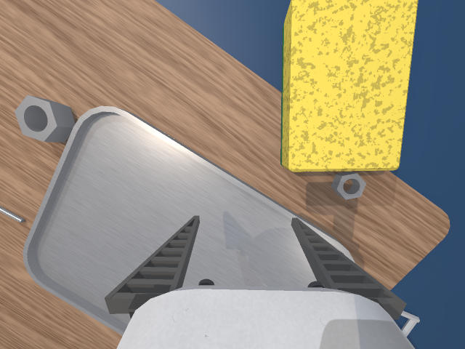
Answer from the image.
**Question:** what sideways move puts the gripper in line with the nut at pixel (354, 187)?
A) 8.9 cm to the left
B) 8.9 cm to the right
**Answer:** B

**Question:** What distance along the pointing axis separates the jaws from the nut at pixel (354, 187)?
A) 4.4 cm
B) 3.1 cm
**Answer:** B

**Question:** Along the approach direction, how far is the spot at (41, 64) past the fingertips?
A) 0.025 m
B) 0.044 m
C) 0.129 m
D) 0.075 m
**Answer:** D

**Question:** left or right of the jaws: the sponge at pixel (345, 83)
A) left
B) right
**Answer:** B

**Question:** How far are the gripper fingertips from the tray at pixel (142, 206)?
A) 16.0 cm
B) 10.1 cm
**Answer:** B

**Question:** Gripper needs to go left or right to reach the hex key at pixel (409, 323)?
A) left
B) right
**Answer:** B

